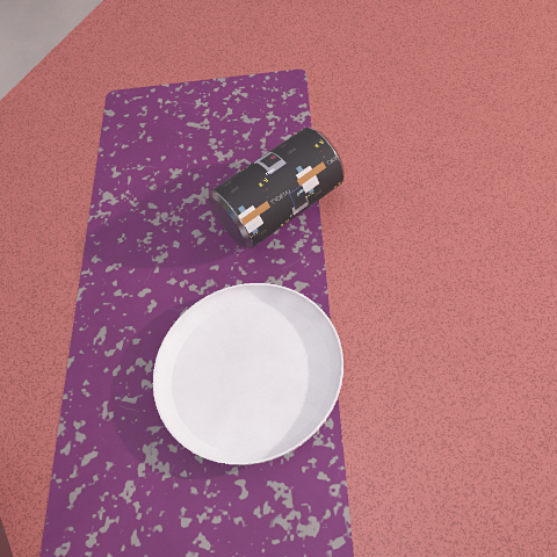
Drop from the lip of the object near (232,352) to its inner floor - 1.4cm
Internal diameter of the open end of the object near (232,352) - 15.9cm
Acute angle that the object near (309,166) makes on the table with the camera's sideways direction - 38 degrees
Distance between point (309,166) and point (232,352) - 18.5cm
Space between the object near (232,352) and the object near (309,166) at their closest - 3.7cm
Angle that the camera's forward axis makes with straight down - 31 degrees
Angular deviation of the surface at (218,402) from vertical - 90 degrees
